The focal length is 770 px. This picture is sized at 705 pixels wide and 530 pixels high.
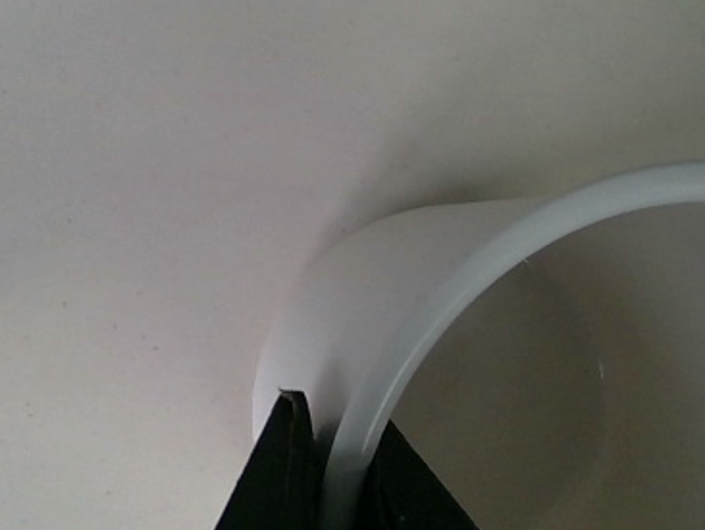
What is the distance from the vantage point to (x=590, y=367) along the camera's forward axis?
179 mm

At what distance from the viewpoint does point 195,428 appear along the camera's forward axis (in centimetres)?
16.3

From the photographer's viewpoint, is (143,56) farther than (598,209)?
Yes

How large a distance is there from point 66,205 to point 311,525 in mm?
106

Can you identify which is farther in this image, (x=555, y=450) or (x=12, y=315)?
(x=555, y=450)

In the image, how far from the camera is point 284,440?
0.086m

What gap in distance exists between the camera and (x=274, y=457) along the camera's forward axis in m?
0.083

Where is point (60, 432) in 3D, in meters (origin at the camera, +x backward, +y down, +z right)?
(-0.156, 0.036, -0.062)

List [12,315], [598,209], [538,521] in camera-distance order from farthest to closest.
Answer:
[538,521], [12,315], [598,209]

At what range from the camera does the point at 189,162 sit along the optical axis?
16.3 cm

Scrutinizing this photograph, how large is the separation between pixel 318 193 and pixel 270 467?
3.78 inches

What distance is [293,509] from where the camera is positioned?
0.075m

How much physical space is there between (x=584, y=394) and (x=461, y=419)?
0.028 metres

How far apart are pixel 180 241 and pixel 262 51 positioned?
0.045 m

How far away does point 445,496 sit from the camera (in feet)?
0.265

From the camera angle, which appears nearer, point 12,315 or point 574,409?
point 12,315

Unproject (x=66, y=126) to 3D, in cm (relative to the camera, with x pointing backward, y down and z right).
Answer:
(-15.7, -2.9, -6.1)

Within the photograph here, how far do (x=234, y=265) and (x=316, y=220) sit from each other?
2.1 centimetres

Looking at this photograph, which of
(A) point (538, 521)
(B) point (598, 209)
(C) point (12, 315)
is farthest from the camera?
(A) point (538, 521)

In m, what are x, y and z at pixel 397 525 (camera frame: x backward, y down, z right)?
(-0.074, 0.025, 0.004)

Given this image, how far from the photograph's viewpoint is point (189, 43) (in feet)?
0.534

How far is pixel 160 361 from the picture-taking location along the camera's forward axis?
162 mm

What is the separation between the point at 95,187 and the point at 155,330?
0.033 metres
